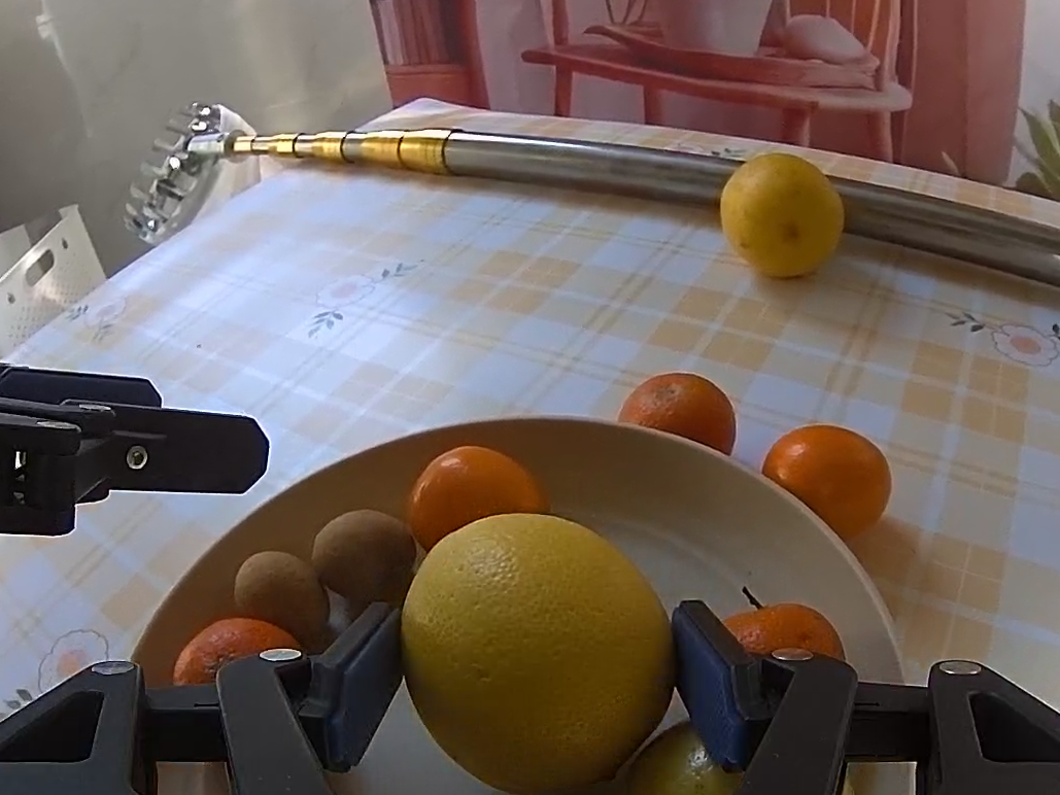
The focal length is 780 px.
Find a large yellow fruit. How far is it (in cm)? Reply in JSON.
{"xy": [538, 653], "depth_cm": 11.3}
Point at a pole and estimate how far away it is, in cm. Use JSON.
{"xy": [1037, 241], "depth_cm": 29.6}
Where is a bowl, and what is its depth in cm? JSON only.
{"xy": [821, 545], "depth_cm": 18.7}
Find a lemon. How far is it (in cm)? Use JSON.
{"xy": [782, 215], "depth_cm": 30.4}
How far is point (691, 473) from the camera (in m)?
0.217
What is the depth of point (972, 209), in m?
0.312
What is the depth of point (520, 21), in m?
0.844
